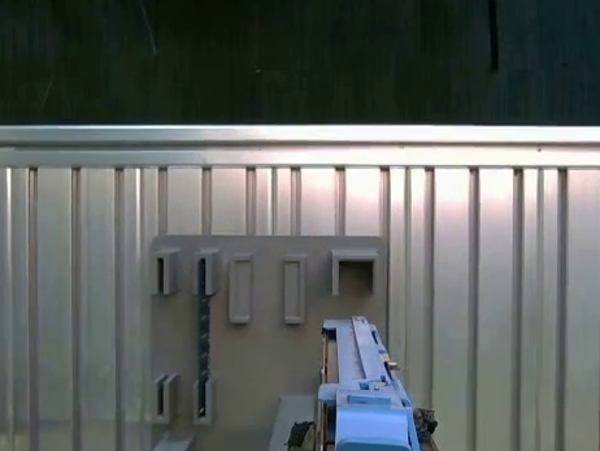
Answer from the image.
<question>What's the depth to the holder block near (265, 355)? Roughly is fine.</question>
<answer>approx. 45 centimetres</answer>
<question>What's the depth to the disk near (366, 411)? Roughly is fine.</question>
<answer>approx. 13 centimetres</answer>
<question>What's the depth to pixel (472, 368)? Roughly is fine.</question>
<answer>approx. 45 centimetres</answer>
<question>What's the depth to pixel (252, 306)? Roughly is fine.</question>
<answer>approx. 45 centimetres</answer>
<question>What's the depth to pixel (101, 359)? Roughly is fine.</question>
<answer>approx. 47 centimetres</answer>
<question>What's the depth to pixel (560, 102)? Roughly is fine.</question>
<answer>approx. 124 centimetres</answer>
